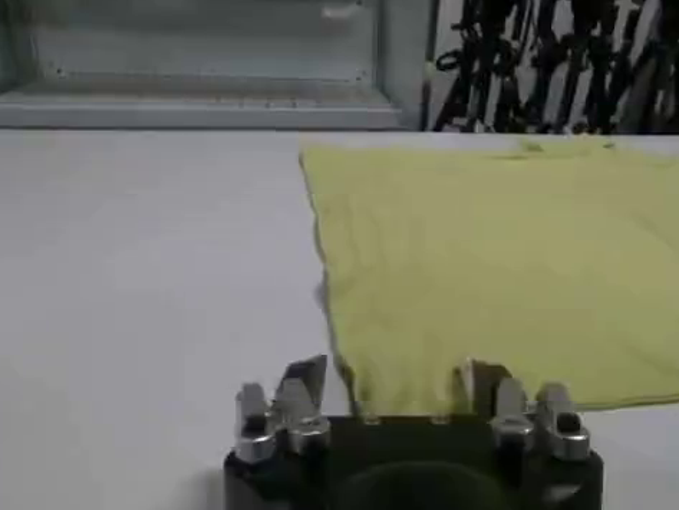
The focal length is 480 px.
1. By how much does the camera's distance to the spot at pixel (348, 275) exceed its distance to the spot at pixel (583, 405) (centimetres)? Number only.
9.8
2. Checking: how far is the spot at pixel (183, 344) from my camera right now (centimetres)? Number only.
24.7
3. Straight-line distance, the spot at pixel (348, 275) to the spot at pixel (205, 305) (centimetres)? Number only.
9.0
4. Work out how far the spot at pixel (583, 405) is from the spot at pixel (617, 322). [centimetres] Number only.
8.3
